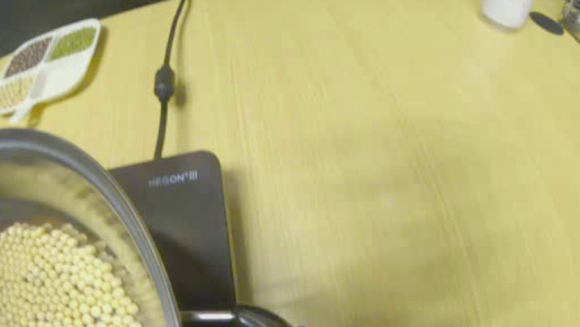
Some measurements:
Depth-wise, the spot at column 169, row 112 or the cooktop at column 184, row 206: which comes first?
(1) the spot at column 169, row 112
(2) the cooktop at column 184, row 206
2
Please identify which of the spot at column 103, row 231 and the spot at column 419, row 167 is nearest the camera.
(1) the spot at column 419, row 167
(2) the spot at column 103, row 231
2
Checking: how far is the round wooden table at column 464, row 173 from my camera right now?
(1) 0.28 m
(2) 0.58 m
1
Which object lies further away from the lens, the spot at column 448, row 11 or the spot at column 485, row 300?
(1) the spot at column 485, row 300
(2) the spot at column 448, row 11
2
From the spot at column 490, row 247, how far is the spot at column 103, row 231?
(1) 0.18 m
(2) 0.27 m
2
